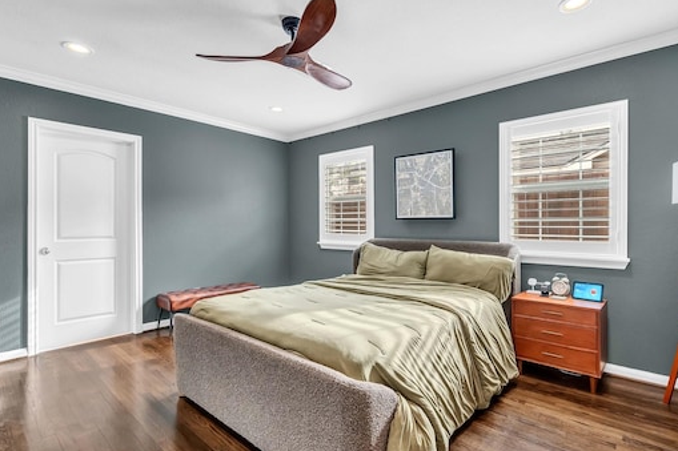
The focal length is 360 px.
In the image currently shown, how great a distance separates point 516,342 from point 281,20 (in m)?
2.98

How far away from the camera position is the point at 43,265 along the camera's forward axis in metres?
3.66

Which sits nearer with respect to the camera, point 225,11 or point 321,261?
point 225,11

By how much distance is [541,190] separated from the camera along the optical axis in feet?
10.5

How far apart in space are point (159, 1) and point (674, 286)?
4.03 m

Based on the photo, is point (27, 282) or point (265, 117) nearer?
point (27, 282)

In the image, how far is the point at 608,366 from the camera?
9.17 feet

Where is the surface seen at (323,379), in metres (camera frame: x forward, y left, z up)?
(1.58, 0.07, -0.68)

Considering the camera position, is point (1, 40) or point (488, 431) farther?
point (1, 40)

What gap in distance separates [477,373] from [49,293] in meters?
4.01

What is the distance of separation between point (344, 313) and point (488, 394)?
1.08m

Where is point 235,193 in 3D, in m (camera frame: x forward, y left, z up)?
(5.09, 1.42, 0.44)

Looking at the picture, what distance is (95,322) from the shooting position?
4020 mm

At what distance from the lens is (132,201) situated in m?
4.15

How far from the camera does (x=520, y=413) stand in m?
2.29

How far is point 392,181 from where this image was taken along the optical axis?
4418mm

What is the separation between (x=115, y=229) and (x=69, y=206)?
48 cm

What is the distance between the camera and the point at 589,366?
2510 millimetres

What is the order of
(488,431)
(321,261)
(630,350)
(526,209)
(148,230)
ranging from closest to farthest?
(488,431), (630,350), (526,209), (148,230), (321,261)

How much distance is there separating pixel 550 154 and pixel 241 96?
316 centimetres

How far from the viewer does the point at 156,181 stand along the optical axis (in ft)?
14.2

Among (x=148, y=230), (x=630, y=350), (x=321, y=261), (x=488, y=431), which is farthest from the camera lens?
(x=321, y=261)

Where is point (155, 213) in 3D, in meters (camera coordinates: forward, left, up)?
(4.32, 2.12, 0.14)
